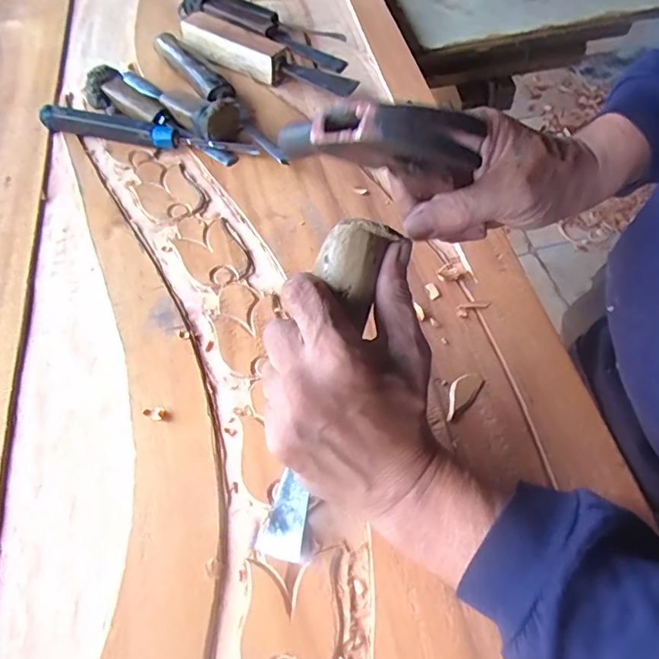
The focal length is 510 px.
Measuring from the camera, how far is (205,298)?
42.2 centimetres

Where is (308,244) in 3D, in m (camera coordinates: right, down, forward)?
(-0.018, -0.074, 0.449)

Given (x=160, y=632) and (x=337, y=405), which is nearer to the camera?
(x=337, y=405)

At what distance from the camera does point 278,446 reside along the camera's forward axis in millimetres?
274

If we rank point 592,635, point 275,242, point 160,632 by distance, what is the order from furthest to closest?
point 275,242 → point 160,632 → point 592,635

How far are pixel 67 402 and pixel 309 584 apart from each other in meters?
0.212

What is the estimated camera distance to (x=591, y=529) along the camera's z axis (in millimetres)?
253

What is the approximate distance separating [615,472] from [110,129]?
0.528 m

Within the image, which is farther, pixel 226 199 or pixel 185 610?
pixel 226 199

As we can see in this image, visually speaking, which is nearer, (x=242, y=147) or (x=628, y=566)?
(x=628, y=566)

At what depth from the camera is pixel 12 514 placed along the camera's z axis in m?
0.331

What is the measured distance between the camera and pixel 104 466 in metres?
0.348

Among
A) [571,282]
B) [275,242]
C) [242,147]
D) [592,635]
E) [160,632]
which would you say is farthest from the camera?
[571,282]

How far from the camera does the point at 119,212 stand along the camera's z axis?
47.2 cm

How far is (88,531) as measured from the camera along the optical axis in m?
0.327

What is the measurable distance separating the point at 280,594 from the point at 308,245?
0.272 meters

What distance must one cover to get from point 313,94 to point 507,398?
396mm

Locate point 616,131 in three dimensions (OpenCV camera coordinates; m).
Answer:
(0.183, -0.126, 0.329)

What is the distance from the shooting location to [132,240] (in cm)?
45.4

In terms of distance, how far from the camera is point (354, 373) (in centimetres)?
26.0

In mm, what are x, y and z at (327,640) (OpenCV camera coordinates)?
(-1, 176, 290)

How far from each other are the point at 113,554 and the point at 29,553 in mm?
53

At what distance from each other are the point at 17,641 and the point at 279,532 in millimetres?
160
